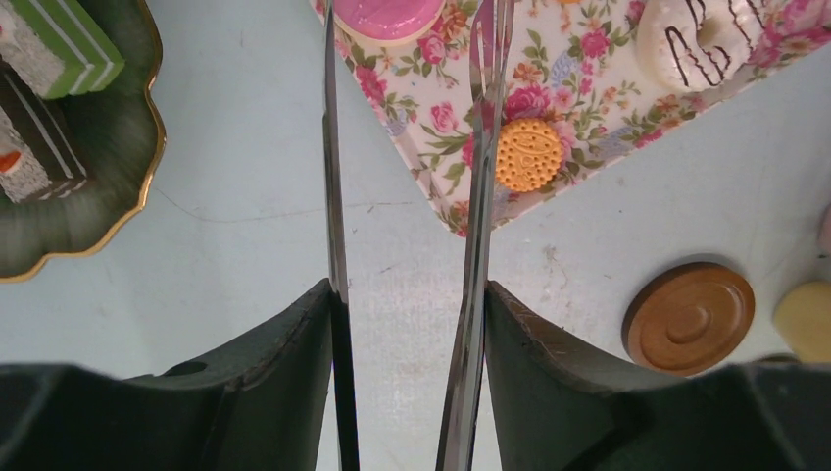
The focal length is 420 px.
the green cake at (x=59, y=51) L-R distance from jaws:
16.1 cm left.
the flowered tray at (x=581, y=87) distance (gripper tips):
19.6 cm.
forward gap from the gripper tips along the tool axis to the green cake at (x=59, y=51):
10.6 cm.
